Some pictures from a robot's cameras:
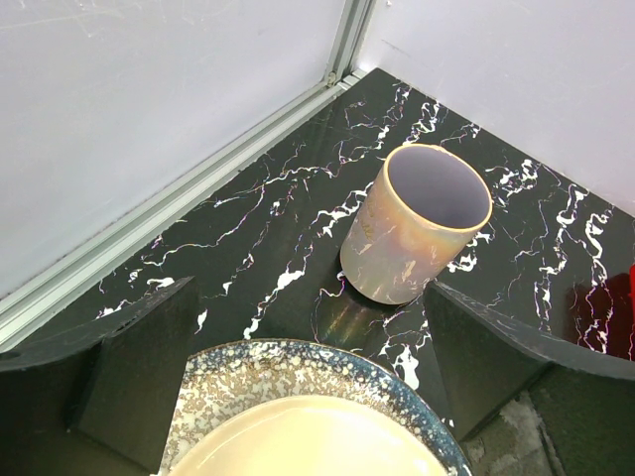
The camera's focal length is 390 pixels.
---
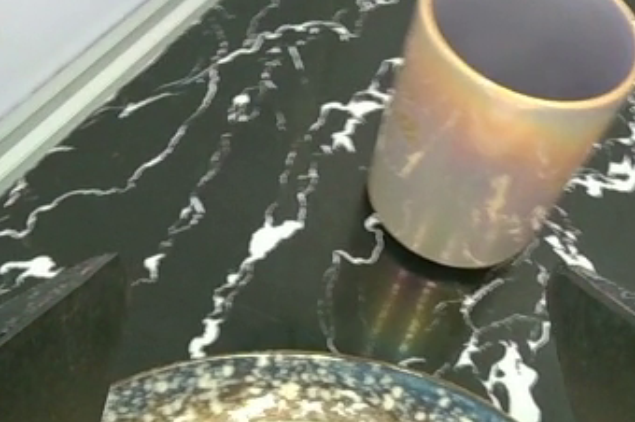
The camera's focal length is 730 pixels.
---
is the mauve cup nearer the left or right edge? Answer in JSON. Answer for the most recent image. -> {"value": "right"}
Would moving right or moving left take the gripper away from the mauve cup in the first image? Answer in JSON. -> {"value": "left"}
